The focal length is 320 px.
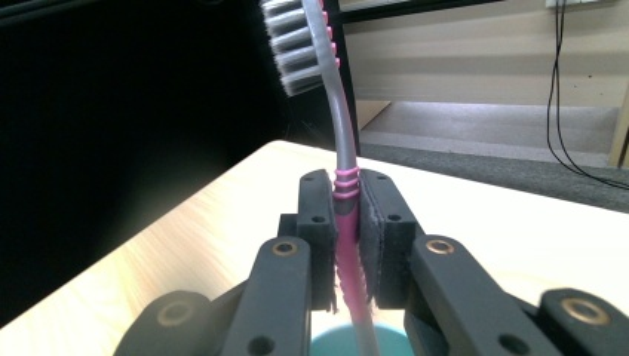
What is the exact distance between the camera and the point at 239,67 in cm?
130.1

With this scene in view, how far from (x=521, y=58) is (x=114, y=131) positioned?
1.433 m

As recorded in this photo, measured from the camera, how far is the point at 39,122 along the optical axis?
89.3cm

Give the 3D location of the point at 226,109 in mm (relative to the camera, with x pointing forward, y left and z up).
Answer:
(1283, 349, 273)

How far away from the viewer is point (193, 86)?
1176 millimetres

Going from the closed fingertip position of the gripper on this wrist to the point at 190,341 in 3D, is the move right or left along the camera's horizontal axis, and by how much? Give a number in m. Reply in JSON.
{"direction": "left", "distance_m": 0.028}

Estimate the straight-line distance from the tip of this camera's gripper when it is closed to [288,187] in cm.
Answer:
36.2

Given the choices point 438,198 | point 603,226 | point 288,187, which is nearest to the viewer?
point 603,226

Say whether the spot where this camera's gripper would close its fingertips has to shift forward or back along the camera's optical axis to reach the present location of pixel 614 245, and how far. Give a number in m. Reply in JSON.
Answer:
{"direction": "forward", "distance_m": 0.148}

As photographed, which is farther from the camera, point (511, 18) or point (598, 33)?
point (511, 18)

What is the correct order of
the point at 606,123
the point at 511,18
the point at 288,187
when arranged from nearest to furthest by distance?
the point at 288,187, the point at 511,18, the point at 606,123

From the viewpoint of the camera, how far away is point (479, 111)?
1797 mm

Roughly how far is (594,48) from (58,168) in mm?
1702

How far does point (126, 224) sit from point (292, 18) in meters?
1.205

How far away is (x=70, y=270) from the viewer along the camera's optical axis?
101.4 centimetres

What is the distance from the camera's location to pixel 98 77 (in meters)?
0.968

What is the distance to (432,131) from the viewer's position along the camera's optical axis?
1789 mm

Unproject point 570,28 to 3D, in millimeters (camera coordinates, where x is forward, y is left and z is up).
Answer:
(1041, -834, 484)

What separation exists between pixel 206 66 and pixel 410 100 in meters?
0.948

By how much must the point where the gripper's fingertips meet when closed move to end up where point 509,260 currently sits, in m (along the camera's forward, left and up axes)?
(0.164, -0.160, -0.065)

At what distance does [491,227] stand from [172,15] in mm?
1182

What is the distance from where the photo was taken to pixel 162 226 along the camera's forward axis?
18.97 inches

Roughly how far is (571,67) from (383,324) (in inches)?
52.93

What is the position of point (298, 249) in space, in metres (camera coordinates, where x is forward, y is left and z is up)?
(0.068, 0.003, -0.015)

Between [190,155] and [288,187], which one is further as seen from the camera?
[190,155]

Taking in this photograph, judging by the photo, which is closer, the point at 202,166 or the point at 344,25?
the point at 202,166

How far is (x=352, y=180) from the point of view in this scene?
0.303ft
